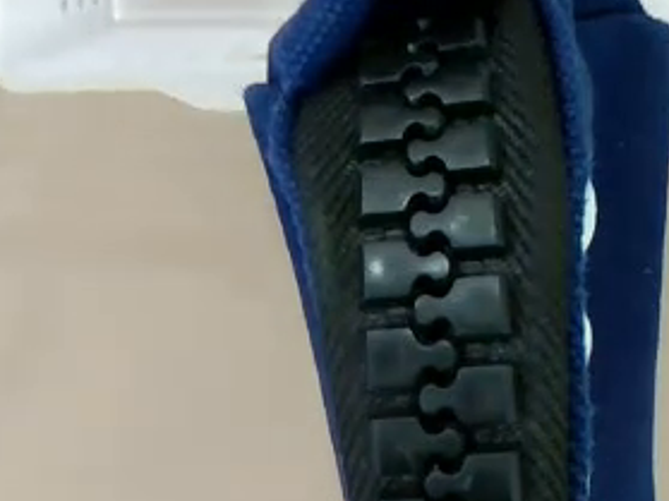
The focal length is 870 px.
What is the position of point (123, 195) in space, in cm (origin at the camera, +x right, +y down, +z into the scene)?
(-8.9, -2.4, 35.9)

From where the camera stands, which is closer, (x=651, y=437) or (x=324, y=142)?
(x=324, y=142)

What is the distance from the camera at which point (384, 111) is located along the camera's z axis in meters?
0.078

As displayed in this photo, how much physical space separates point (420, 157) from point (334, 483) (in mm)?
335

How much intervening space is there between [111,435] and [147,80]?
202mm

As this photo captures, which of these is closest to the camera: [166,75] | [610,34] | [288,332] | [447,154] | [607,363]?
[447,154]

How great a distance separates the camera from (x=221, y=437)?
1.286ft

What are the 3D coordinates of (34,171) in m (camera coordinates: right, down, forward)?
(-0.129, -0.035, 0.361)

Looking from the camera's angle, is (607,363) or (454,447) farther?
(607,363)

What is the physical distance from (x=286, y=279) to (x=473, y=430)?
28.6 cm

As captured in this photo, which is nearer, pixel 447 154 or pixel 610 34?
pixel 447 154

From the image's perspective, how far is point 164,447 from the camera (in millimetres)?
398

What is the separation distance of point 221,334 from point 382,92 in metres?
0.304

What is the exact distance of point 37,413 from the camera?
404 millimetres

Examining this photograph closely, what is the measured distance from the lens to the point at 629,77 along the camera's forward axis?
137mm

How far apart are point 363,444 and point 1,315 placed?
13.62 inches

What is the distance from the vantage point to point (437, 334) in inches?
3.00

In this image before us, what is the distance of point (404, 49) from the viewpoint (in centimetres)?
7.9

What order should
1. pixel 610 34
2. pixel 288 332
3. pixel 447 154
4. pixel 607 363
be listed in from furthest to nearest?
pixel 288 332, pixel 607 363, pixel 610 34, pixel 447 154

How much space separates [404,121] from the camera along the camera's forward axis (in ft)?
0.253

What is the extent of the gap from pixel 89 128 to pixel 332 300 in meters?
0.292

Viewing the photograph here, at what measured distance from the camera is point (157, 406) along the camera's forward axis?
15.42 inches

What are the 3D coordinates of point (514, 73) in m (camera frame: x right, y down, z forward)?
(0.016, -0.016, 0.075)
